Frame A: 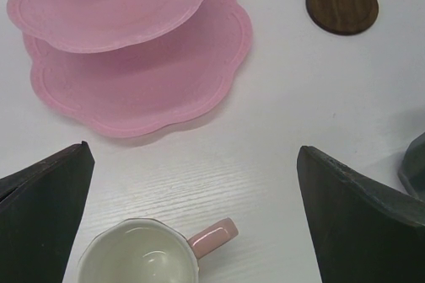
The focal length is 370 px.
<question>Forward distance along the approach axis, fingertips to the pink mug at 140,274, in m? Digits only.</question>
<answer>0.008</answer>
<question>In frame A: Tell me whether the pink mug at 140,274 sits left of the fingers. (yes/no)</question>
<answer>yes</answer>
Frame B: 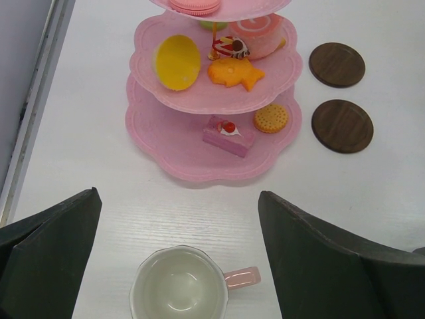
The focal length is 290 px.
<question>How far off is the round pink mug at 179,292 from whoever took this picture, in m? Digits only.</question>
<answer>0.302</answer>
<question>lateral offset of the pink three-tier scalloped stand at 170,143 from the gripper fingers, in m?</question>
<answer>0.026 left</answer>
